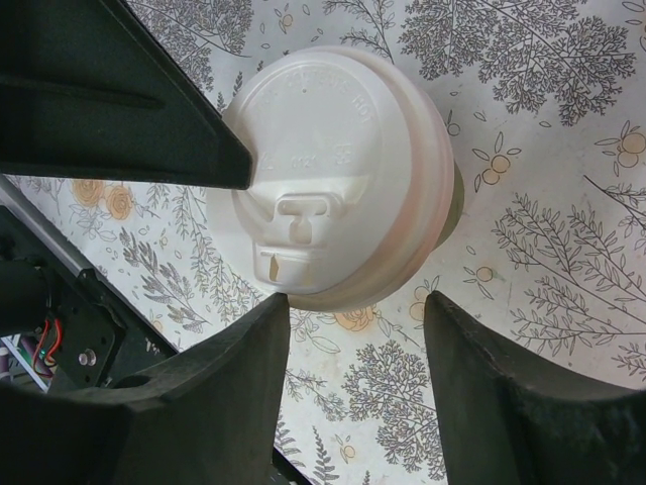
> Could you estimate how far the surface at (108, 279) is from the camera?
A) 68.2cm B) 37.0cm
B
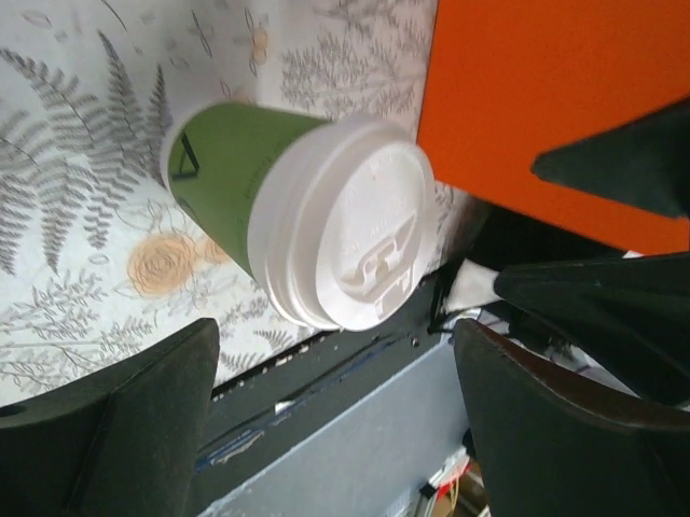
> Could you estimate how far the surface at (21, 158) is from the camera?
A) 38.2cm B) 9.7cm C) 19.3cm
C
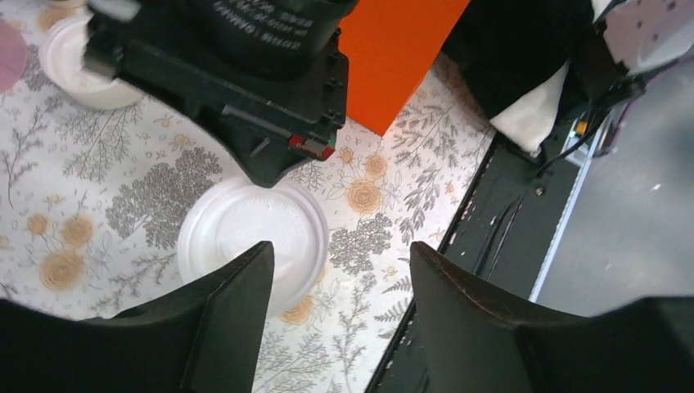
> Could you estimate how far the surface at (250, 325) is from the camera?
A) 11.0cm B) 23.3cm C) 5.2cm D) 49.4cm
A
